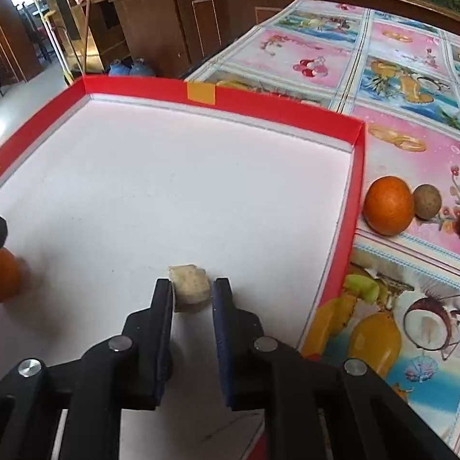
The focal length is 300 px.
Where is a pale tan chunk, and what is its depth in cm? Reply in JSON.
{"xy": [190, 287], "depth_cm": 12.9}
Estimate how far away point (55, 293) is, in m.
0.149
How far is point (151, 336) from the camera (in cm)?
8.2
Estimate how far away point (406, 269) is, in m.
0.129
